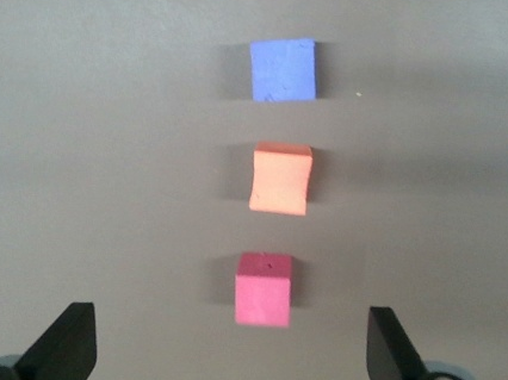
Cropping away the lower part of the picture bit by bit, which of the orange block @ x=280, y=179 or the pinkish-red cube @ x=264, y=288 is the last to remain?
[a] the orange block
[b] the pinkish-red cube
Answer:
a
Would the orange block @ x=280, y=179 have a bigger row number than the pinkish-red cube @ x=264, y=288 in an image array where row 0 is the top?
[a] no
[b] yes
Answer:
a
